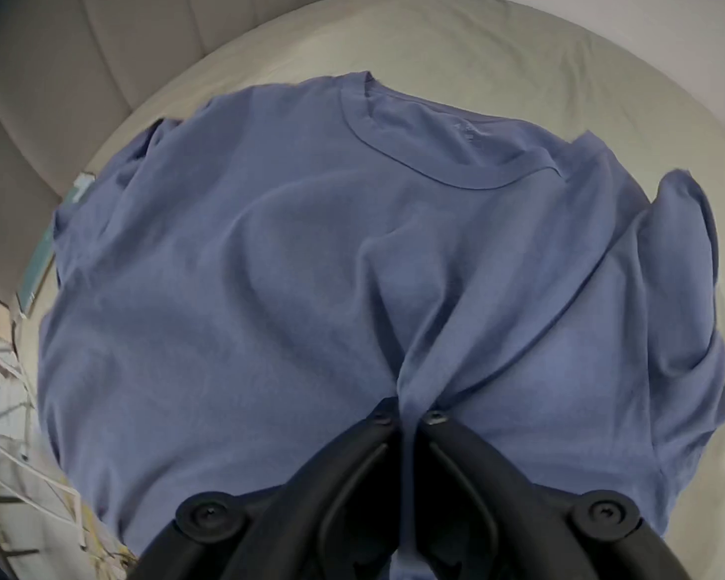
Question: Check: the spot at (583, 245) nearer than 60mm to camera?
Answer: no

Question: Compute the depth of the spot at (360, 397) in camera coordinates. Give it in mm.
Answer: about 126mm

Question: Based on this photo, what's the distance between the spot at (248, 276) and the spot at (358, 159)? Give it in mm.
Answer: about 97mm

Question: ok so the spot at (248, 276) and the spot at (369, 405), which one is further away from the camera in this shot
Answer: the spot at (248, 276)

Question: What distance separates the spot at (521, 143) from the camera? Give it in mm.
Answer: about 157mm

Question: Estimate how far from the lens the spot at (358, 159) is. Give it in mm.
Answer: about 166mm

